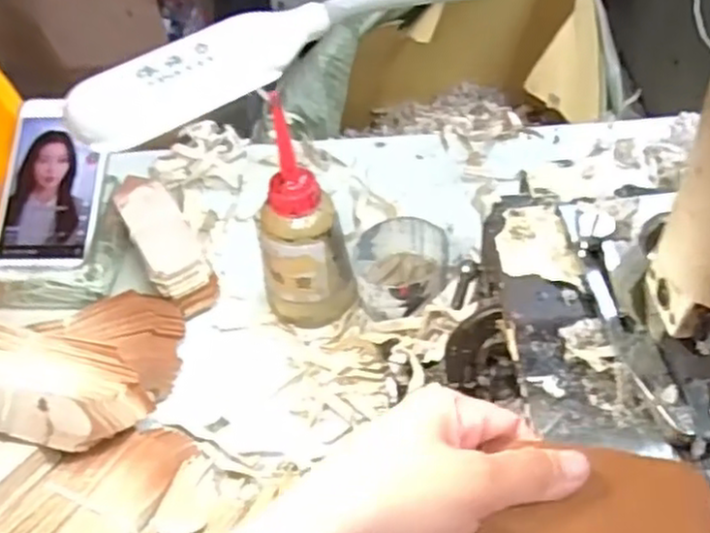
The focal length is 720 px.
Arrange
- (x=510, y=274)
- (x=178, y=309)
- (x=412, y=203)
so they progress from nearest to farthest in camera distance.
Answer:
1. (x=510, y=274)
2. (x=178, y=309)
3. (x=412, y=203)

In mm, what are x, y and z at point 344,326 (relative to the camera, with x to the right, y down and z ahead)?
(-8, 44, 532)

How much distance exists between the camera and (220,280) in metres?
0.574

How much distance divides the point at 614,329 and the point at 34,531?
1.085ft

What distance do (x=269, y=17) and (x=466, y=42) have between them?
1095 mm

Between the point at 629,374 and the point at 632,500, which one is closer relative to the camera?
the point at 632,500

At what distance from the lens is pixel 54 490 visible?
42.6cm

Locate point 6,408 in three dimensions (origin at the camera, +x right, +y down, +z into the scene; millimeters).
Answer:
(-192, 78, 411)

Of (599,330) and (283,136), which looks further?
(283,136)

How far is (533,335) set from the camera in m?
0.359

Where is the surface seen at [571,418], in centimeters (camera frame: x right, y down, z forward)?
(9.8, 6.9, 32.2)

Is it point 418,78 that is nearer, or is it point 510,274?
point 510,274

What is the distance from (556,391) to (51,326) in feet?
1.119

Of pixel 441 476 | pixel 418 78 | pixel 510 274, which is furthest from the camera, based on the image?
pixel 418 78

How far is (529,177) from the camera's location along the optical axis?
0.432m

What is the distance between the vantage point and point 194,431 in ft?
1.596

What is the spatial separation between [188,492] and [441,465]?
0.727 feet

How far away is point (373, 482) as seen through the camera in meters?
0.247

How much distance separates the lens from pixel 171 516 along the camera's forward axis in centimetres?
41.1

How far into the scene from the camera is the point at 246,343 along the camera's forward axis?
53.1 centimetres

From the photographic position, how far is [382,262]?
55.4 centimetres

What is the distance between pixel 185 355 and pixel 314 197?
15.4 cm

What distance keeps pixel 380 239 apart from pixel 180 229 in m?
0.148
